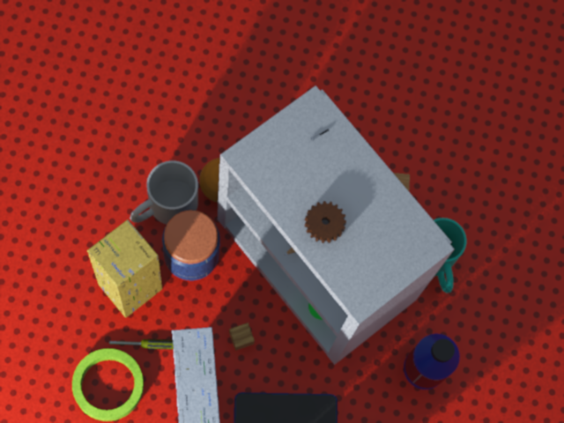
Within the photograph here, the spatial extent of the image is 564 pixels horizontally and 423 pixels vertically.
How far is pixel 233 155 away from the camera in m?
1.59

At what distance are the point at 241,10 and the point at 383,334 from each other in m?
0.56

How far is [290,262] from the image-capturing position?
1700 mm

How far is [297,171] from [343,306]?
18.2 centimetres

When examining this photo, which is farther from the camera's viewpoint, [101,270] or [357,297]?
[101,270]

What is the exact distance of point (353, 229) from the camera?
1576 millimetres

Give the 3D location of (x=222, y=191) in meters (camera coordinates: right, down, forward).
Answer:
(-0.082, -0.027, 1.721)

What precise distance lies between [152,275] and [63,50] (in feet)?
1.41

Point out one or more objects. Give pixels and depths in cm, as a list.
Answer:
- screwdriver (149,344): 179.8 cm
- gear (322,228): 155.9 cm

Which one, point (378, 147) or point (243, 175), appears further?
point (378, 147)

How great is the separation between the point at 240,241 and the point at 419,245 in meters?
0.36

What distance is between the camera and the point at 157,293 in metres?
1.83

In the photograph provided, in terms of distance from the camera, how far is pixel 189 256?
5.723 ft

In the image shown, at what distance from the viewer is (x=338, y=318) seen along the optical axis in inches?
66.22

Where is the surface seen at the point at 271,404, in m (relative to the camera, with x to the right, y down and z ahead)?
(-0.014, 0.275, 1.790)

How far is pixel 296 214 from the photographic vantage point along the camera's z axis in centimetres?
157.7

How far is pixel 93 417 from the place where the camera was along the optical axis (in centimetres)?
176.6

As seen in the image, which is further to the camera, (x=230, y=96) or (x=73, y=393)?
(x=230, y=96)
